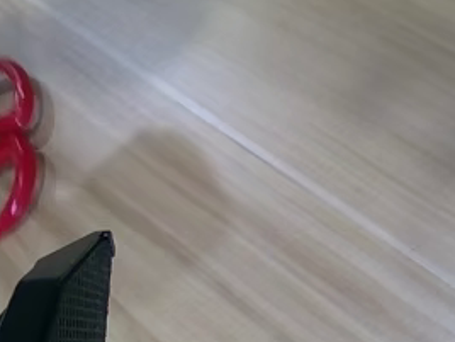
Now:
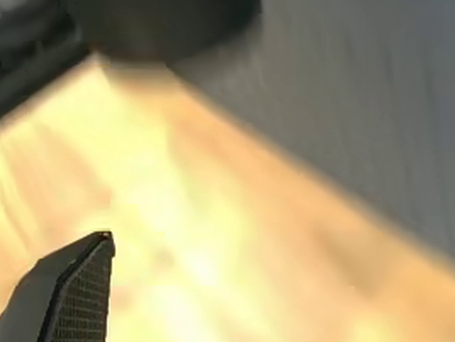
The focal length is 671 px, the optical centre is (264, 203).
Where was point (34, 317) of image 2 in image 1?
on the gripper
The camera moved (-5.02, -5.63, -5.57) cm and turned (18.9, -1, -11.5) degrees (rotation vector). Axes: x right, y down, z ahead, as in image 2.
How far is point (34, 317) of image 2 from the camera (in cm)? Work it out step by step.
In image 1: it moves with the camera, so can't triangulate
Depth ~ 9.4 cm
